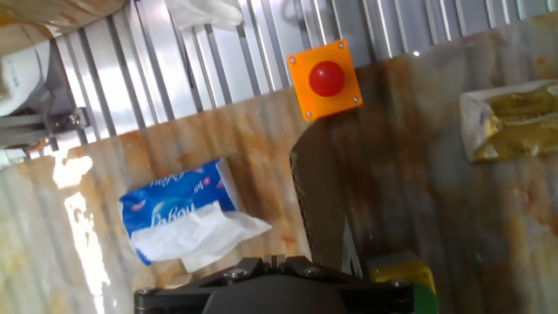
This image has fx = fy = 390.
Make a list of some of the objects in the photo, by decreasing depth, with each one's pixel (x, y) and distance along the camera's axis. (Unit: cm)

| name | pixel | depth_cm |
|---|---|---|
| yellow green object | [405, 265] | 49.8 |
| gold tissue pack | [520, 120] | 49.7 |
| white plastic bag | [201, 237] | 49.0 |
| blue tissue pack | [161, 201] | 48.8 |
| orange box red button | [324, 78] | 43.1 |
| brown cardboard box | [322, 202] | 32.0 |

